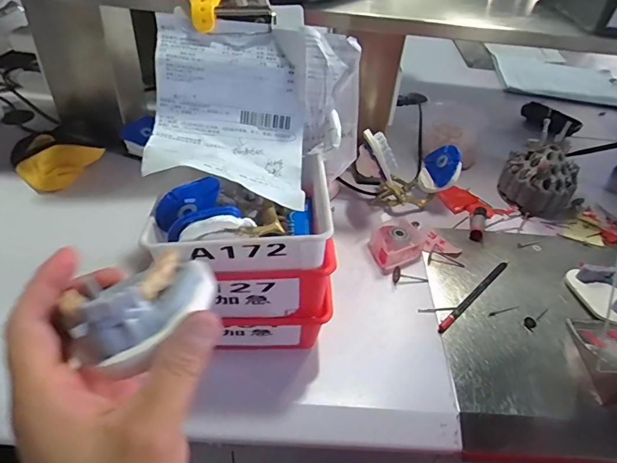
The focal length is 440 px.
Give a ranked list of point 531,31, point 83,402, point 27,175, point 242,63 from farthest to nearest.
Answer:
point 27,175 > point 531,31 > point 242,63 > point 83,402

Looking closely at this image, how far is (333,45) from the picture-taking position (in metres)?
0.45

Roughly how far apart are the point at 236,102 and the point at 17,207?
0.34 m

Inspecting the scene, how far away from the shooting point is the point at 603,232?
621mm

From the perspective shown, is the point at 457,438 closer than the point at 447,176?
Yes

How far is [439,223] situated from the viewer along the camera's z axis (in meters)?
0.62

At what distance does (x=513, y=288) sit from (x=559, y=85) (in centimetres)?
67.0

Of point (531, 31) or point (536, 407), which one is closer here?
point (536, 407)

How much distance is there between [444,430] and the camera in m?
0.41

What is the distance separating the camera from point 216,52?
16.90 inches

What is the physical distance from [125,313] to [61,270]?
50 millimetres

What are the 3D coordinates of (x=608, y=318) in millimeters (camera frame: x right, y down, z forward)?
(344, 99, 492)

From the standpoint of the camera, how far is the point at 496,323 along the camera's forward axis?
0.49 metres

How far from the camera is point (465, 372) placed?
44.5 centimetres

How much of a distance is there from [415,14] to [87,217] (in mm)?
522

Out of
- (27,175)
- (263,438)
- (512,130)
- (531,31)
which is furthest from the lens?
(512,130)

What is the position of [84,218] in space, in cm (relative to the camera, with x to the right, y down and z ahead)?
(-28.4, -1.6, 56.4)

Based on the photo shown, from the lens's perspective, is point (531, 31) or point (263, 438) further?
point (531, 31)

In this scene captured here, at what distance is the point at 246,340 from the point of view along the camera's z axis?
0.42 metres

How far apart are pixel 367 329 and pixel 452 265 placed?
0.510 feet

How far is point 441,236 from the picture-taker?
59.2 cm

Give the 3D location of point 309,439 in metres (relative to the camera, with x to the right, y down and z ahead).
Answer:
(0.001, 0.188, 0.397)

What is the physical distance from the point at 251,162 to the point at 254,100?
0.07m
